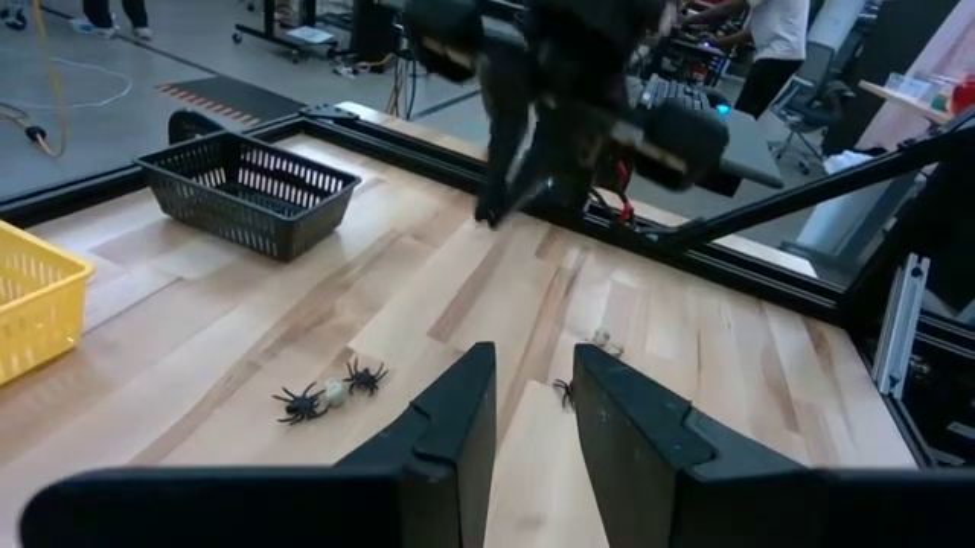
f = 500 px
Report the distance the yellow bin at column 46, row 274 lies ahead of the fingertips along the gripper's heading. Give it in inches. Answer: The yellow bin at column 46, row 274 is 7.0 inches ahead.
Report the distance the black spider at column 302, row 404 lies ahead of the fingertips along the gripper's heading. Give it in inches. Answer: The black spider at column 302, row 404 is 6.4 inches ahead.
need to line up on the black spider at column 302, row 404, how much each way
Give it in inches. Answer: Jog 5.1 inches to the left and 4.8 inches down.
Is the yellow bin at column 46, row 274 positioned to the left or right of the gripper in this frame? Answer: Left, that's it.
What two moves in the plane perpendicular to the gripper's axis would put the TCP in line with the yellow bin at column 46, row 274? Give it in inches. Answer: To center the yellow bin at column 46, row 274 on the tool axis, the gripper moves 11.0 inches to the left and 1.7 inches down.
